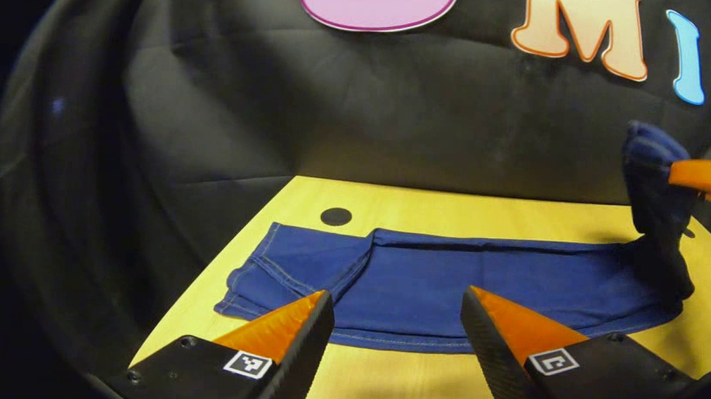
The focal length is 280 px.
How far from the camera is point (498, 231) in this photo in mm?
426

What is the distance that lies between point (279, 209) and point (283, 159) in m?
0.142

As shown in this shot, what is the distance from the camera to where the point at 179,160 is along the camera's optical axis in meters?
0.557

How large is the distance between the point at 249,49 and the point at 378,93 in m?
0.278

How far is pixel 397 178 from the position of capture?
558 mm

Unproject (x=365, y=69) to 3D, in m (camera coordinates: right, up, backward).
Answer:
(0.011, 0.254, -0.431)

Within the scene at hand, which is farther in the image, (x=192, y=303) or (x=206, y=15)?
(x=206, y=15)

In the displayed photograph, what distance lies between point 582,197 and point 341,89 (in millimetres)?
582

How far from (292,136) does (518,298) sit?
510 millimetres

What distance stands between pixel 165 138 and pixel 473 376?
29.00 inches

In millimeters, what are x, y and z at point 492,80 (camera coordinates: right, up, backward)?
(226, 228, -387)

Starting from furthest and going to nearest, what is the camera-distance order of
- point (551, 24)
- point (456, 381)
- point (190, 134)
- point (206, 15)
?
1. point (190, 134)
2. point (206, 15)
3. point (551, 24)
4. point (456, 381)

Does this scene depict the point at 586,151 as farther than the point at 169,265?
No

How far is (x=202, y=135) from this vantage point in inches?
21.15

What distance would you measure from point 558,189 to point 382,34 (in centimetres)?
50.2

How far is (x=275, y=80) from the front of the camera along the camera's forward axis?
1.542ft

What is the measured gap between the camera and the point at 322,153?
55.8 cm

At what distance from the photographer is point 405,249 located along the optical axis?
38.9 centimetres

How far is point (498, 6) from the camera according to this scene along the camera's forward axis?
11.73 inches

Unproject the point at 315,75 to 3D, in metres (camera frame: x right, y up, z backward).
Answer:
(-0.081, 0.252, -0.455)

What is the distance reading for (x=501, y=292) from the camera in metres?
0.301

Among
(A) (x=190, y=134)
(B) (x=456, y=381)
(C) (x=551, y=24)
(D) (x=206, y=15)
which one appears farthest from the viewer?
(A) (x=190, y=134)

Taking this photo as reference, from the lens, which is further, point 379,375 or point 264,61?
point 264,61
